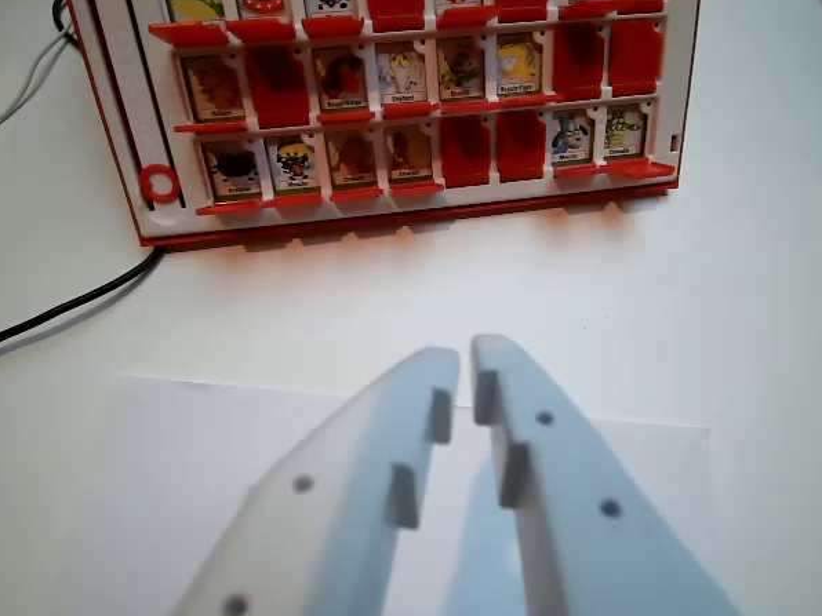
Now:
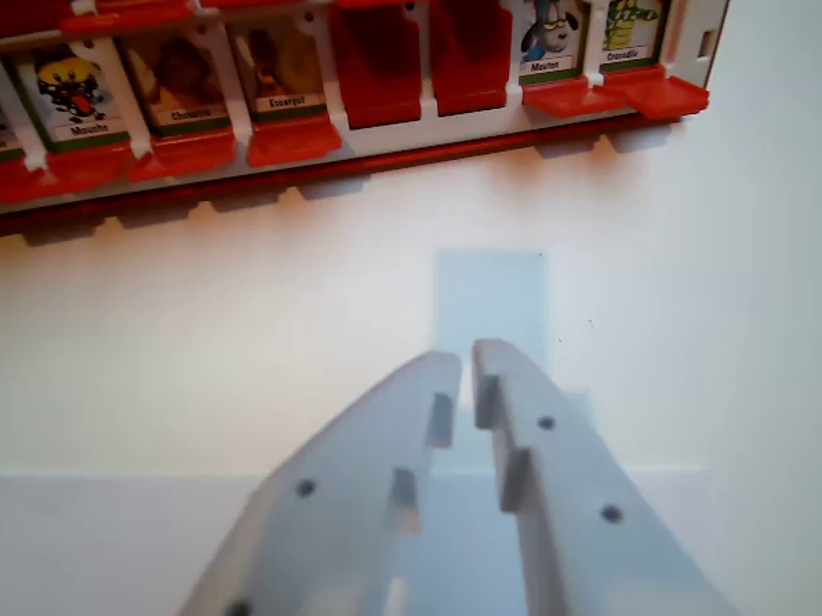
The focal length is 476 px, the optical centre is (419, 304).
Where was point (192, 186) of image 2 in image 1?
[348, 219]
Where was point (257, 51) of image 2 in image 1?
[396, 144]
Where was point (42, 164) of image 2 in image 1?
[269, 201]
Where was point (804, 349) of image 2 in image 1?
[779, 349]
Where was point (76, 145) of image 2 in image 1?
[288, 192]
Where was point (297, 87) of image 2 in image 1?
[416, 165]
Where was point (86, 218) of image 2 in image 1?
[284, 237]
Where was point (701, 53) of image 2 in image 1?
[672, 148]
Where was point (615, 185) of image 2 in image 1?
[622, 232]
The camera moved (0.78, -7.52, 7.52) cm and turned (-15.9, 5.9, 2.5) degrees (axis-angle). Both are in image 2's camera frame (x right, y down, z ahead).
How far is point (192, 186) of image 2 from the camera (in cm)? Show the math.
In image 1: (348, 219)
Lens distortion: small
Corrected for the turn = (348, 219) rotated by (15.9, -5.9, -2.5) degrees = (280, 73)
Shift in y = 73 − 186 = -113 px
Pixels from centre = 73 − 304 = -231 px
Depth = (focal length × move down − pixels from centre × move ahead) ÷ shift = (476 × (-7.52) − (-231) × 7.52) ÷ (-113) = (-3579.52 − (-1737.12)) ÷ (-113) = -1842.4 ÷ (-113) = 16.3 cm
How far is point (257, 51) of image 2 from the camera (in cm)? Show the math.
In image 1: (396, 144)
Lens distortion: small
Corrected for the turn = (396, 144) rotated by (15.9, -5.9, -2.5) degrees = (328, -24)
Shift in y = -24 − 51 = -75 px
Pixels from centre = -24 − 304 = -328 px
Depth = (focal length × move down − pixels from centre × move ahead) ÷ shift = (476 × (-7.52) − (-328) × 7.52) ÷ (-75) = (-3579.52 − (-2466.56)) ÷ (-75) = -1112.96 ÷ (-75) = 14.8 cm
